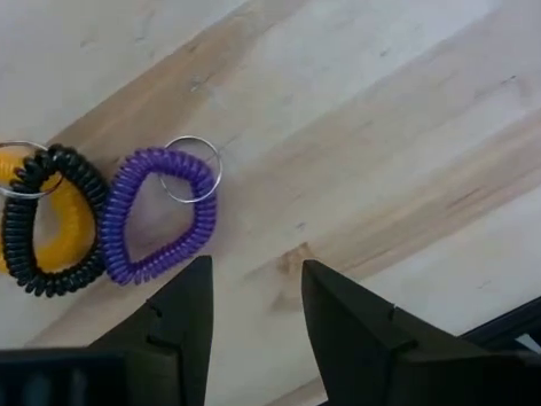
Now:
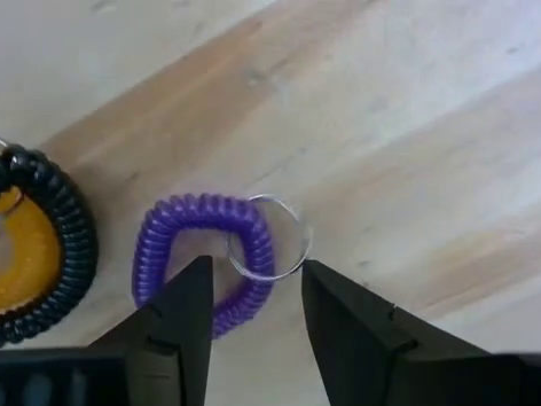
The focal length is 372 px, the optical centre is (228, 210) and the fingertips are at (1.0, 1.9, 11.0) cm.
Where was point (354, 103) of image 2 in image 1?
[269, 100]
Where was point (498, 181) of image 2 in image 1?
[395, 155]
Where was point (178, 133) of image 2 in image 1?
[144, 128]
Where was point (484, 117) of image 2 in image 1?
[371, 105]
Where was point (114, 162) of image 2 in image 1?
[105, 149]
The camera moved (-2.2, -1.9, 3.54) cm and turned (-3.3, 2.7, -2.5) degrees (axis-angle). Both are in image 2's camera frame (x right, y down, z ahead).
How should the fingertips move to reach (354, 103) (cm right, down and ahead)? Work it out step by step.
Same point in image 1: (269, 100)
Lens distortion: small
Without the rotation = (269, 100) rotated by (3.3, -2.7, 2.5) degrees = (257, 78)
Parallax in x = 257 − 354 = -97 px
Pixels from centre = 257 − 228 = 29 px
Depth = (focal length × move right − pixels from centre × move ahead) / parallax = (372 × (-2.2) − 29 × 3.54) / (-97) = (-818.4 − 102.66) / (-97) = -921.06 / (-97) = 9.5 cm
Right of the camera = (x − centre x) × depth / focal length = (354 − 228) × 9.5 / 372 = 3.2 cm
Down from the camera = (y − centre y) × depth / focal length = (103 − 210) × 9.5 / 372 = -2.7 cm
Offset = (right, down, depth) − fingertips = (3.2, -2.7, 9.5) − (1.0, 1.9, 11.0) = (2.2, -4.6, -1.5) cm
Between the fingers? no
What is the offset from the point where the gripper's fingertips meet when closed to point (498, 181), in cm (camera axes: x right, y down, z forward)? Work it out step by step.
Same point in image 1: (395, 155)
Lens distortion: small
Without the rotation = (395, 155) rotated by (3.3, -2.7, 2.5) degrees = (378, 141)
Parallax in x = 378 − 498 = -120 px
Pixels from centre = 378 − 228 = 150 px
Depth = (focal length × move right − pixels from centre × move ahead) / parallax = (372 × (-2.2) − 150 × 3.54) / (-120) = (-818.4 − 531) / (-120) = -1349.4 / (-120) = 11.2 cm
Right of the camera = (x − centre x) × depth / focal length = (498 − 228) × 11.2 / 372 = 8.1 cm
Down from the camera = (y − centre y) × depth / focal length = (181 − 210) × 11.2 / 372 = -0.9 cm
Offset = (right, down, depth) − fingertips = (8.1, -0.9, 11.2) − (1.0, 1.9, 11.0) = (7.1, -2.8, 0.2) cm
Between the fingers? no
